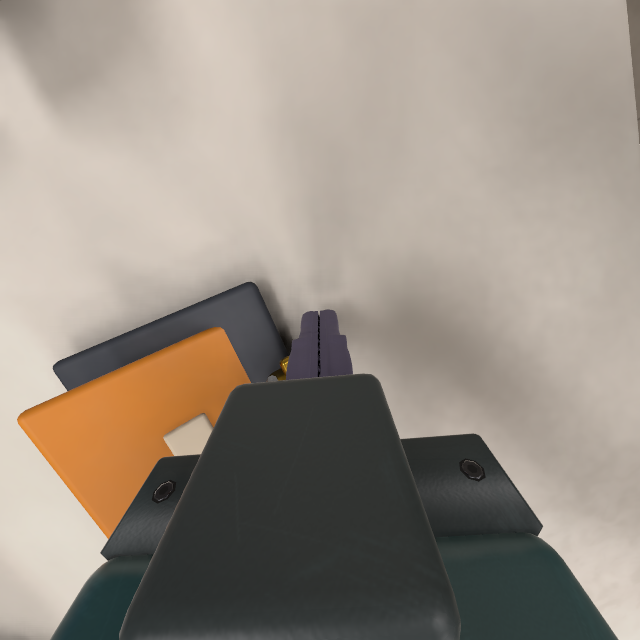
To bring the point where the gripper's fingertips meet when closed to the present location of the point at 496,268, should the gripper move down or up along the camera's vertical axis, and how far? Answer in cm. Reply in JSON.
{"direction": "up", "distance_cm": 4.1}

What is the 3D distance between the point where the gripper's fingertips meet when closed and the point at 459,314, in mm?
115

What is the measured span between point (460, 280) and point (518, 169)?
0.08 m

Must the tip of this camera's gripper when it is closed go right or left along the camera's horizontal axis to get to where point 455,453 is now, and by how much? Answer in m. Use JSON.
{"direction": "right", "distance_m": 0.031}

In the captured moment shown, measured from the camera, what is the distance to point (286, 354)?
0.598 ft

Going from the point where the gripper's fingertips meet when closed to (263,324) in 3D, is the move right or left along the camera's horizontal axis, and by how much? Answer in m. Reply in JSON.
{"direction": "left", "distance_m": 0.041}

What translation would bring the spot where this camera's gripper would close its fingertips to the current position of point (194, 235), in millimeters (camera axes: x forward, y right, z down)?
(10, -93, -64)

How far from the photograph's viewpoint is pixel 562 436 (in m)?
0.22

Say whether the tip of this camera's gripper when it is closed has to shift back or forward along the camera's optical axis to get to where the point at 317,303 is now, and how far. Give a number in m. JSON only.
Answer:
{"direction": "forward", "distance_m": 0.022}

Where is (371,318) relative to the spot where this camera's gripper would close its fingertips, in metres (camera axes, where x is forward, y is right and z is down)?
(0.025, 0.041, -0.002)

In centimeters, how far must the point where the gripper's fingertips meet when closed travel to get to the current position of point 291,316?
3.4

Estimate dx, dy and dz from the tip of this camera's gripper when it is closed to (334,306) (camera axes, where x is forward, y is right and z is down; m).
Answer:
(0.023, 0.011, -0.012)

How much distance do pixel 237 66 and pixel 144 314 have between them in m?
0.18

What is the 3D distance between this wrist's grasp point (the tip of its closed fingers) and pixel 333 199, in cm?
8.9

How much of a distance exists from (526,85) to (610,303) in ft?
0.57

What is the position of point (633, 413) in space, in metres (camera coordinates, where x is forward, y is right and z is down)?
(0.216, 0.280, 0.083)

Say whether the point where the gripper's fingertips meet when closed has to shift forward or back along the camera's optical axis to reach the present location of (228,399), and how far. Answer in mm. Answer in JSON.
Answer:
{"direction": "back", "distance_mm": 121}

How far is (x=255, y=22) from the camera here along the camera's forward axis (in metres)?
0.15

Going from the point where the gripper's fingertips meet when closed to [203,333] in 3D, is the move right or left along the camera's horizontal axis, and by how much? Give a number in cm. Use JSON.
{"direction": "left", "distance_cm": 8.2}

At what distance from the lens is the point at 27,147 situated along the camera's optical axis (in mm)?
165
